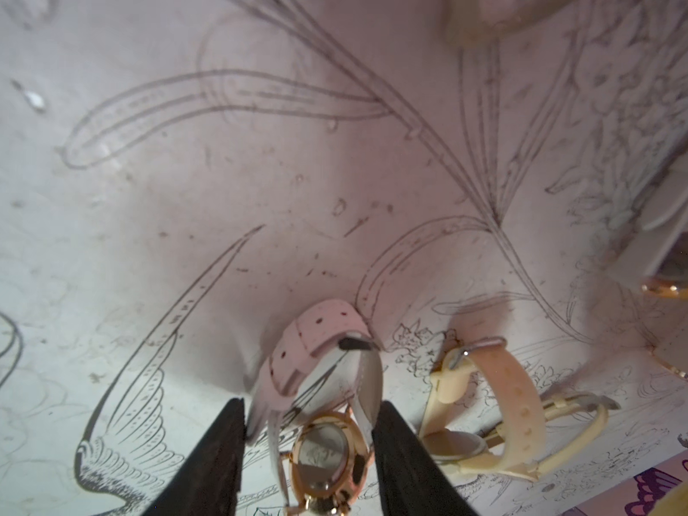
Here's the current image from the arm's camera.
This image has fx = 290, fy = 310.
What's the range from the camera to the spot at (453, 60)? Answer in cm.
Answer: 6.5 cm
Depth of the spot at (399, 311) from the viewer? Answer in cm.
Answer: 10.4 cm
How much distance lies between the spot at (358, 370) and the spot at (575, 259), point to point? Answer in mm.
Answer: 91 mm
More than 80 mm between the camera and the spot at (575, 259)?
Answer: yes
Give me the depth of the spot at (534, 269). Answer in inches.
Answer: 4.5 in
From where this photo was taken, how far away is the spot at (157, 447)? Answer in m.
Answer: 0.101 m
